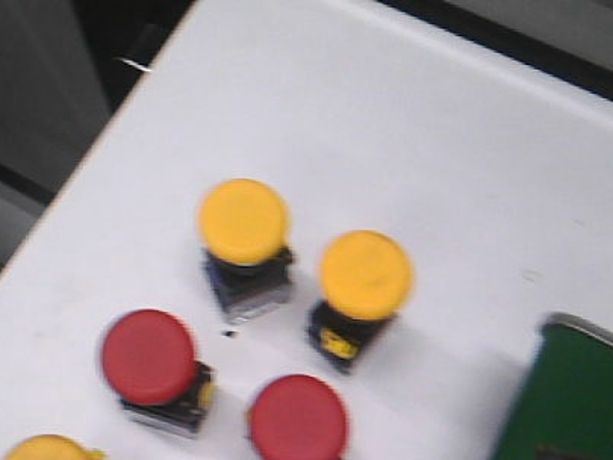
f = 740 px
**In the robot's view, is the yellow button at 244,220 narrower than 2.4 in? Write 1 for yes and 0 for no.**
1

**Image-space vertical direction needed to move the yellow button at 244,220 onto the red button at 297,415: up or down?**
Down

